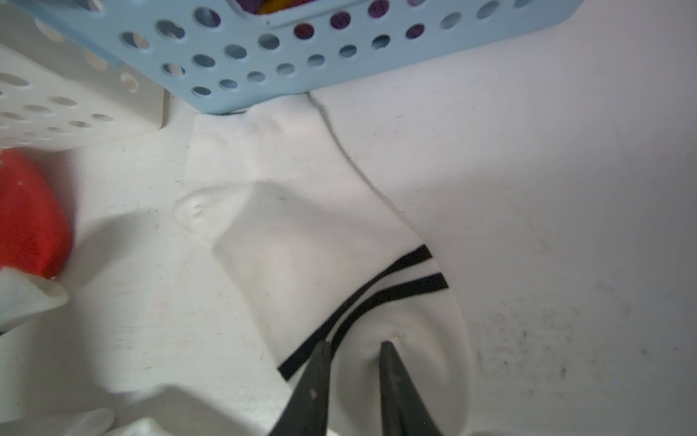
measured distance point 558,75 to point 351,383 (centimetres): 16.2
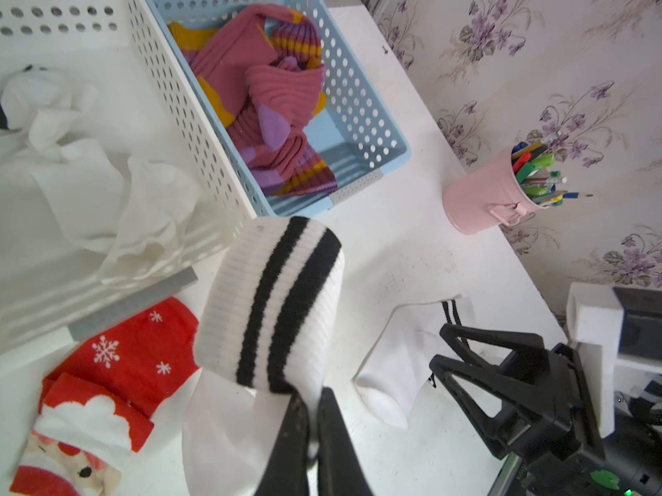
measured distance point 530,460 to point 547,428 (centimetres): 3.3
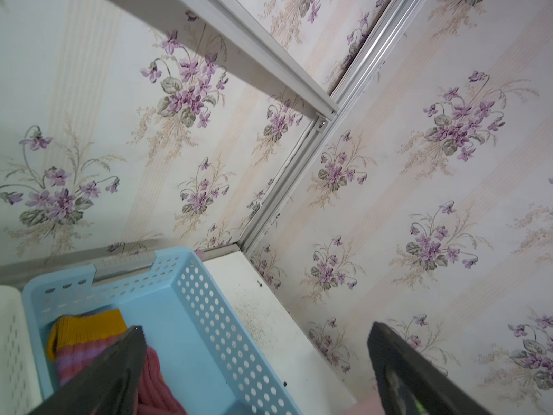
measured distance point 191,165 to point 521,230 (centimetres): 55.8
